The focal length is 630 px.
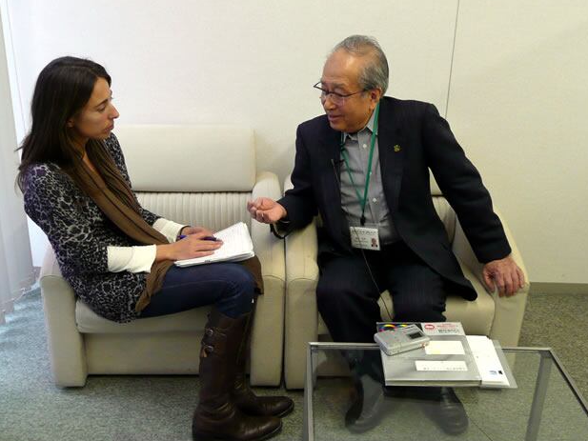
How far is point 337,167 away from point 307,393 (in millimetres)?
926

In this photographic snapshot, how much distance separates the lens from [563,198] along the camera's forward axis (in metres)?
3.16

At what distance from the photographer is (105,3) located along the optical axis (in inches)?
110

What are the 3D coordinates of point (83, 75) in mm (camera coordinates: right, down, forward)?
(-675, -464, 2003)

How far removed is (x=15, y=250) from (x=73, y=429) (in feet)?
3.48

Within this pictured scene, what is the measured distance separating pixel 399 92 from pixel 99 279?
1647 mm

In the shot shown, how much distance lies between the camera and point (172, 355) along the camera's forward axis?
2.45m

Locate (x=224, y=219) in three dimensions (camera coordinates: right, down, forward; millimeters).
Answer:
(-319, -4, 2869)

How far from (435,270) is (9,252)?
6.34ft

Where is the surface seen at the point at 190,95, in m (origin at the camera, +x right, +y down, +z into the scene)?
(-0.49, -0.59, 2.97)

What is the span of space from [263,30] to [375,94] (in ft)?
2.83

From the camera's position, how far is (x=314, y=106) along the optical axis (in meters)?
3.00

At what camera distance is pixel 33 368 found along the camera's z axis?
2575 mm

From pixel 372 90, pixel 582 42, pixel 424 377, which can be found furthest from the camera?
pixel 582 42

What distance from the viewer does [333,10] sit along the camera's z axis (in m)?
2.84

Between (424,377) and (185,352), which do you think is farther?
(185,352)

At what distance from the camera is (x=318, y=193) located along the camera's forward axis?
8.02ft

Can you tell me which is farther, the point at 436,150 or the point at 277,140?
the point at 277,140

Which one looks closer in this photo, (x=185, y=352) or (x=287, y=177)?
(x=185, y=352)

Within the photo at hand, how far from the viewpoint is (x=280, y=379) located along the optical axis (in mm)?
2492

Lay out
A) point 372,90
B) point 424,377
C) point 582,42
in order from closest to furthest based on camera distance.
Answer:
1. point 424,377
2. point 372,90
3. point 582,42

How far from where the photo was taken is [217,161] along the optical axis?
2826 mm

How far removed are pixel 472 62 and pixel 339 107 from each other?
101 centimetres
